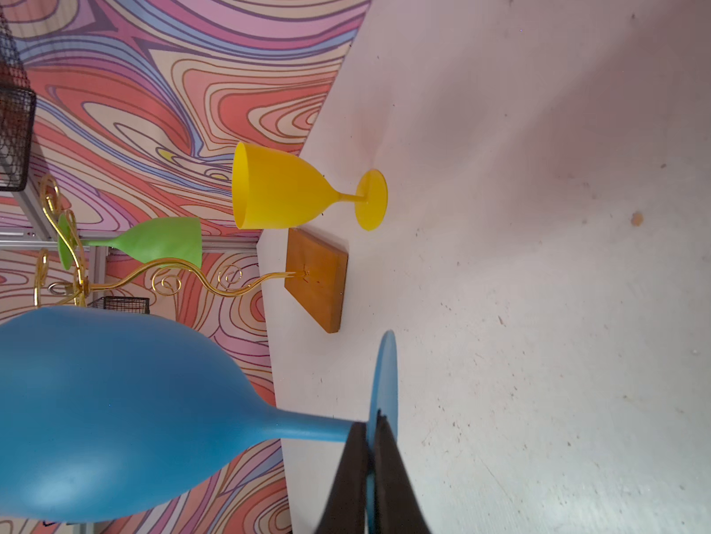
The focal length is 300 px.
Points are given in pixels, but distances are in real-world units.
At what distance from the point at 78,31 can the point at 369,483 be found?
1.978 ft

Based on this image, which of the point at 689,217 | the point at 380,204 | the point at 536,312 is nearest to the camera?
the point at 689,217

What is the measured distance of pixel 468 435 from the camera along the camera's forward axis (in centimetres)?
27.3

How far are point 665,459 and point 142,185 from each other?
0.859 metres

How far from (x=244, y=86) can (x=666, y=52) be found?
532mm

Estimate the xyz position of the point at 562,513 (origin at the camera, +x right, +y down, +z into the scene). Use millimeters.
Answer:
(147, 163, 206)

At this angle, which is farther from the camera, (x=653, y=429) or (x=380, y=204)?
(x=380, y=204)

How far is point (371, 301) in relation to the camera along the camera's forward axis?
0.404 metres

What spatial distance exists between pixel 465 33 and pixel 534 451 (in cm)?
33.8

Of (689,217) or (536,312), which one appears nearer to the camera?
(689,217)

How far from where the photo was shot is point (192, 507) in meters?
0.678

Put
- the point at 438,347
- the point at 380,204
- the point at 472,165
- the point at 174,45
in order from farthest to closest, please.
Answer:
the point at 174,45
the point at 380,204
the point at 438,347
the point at 472,165

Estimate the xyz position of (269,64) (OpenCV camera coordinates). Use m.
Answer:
(-0.138, -0.305, 0.484)

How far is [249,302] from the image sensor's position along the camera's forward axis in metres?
0.900

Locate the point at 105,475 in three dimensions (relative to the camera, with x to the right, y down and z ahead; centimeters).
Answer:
(-8.6, 6.7, 10.5)

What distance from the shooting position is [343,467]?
0.072 metres

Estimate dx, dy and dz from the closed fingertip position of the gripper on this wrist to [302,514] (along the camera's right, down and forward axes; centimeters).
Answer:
(-11.0, 43.0, 53.0)

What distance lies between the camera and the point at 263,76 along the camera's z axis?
0.500 meters

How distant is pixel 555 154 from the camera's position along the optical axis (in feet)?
0.677

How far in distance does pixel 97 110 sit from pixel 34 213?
0.952 ft

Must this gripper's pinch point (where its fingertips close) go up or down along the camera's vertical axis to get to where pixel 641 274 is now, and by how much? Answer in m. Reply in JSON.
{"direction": "up", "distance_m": 0.046}

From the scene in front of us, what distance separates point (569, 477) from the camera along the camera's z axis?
0.664 ft

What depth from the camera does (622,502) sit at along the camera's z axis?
0.178 m

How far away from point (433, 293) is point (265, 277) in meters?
0.300

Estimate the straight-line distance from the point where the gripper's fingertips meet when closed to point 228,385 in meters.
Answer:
0.064

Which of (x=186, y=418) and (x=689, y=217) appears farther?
(x=689, y=217)

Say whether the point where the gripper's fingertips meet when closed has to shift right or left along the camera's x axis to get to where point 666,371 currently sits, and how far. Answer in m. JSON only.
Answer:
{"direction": "right", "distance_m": 0.171}
